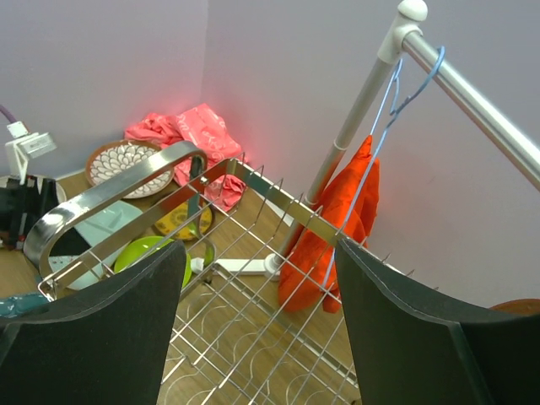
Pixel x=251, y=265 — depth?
73 cm.
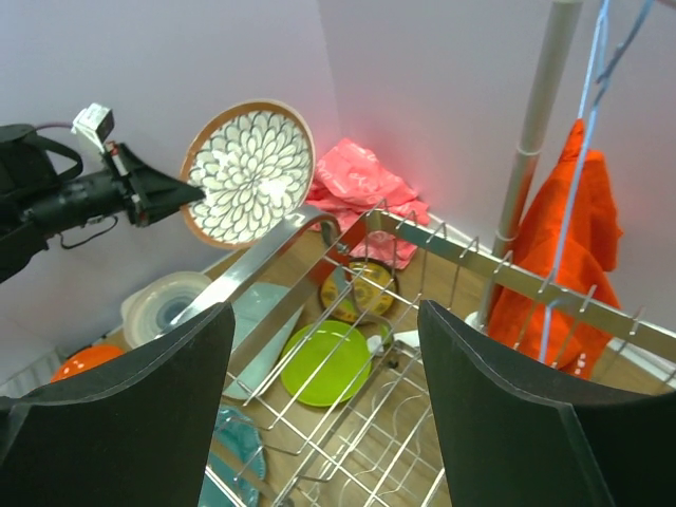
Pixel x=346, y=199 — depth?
79 cm.
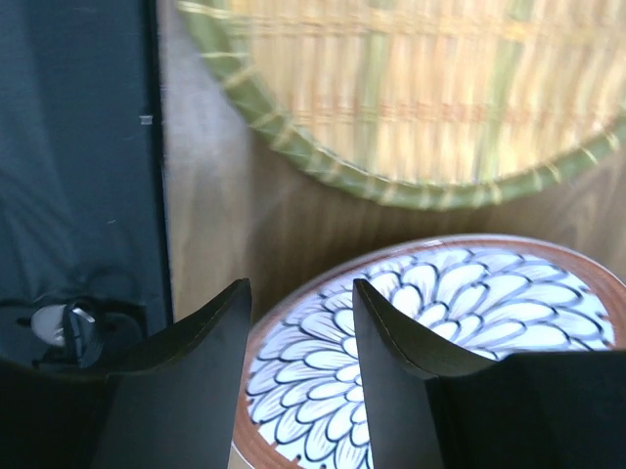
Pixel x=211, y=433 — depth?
10 cm.
